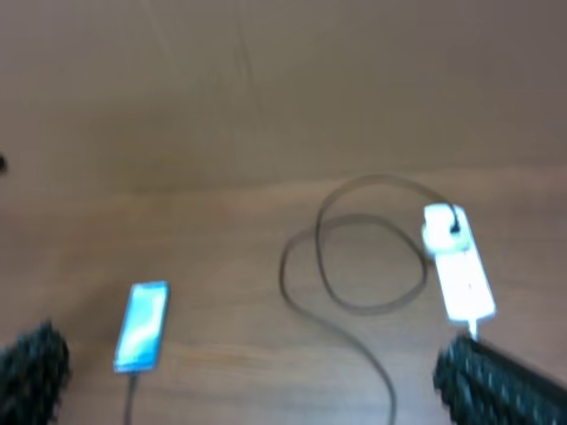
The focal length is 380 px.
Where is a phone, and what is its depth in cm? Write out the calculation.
Position in the image: (138, 346)
Endpoints: (134, 372), (149, 283)
Size in the image = sqrt((149 - 134)**2 + (372 - 283)**2) = 90 px
True size ~ 16.6 cm
Distance = focal length * true size / size in the image = 380 * 16.6 / 90 = 70.1 cm
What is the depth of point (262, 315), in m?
0.65
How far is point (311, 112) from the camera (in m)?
0.72
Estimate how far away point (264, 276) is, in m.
0.70
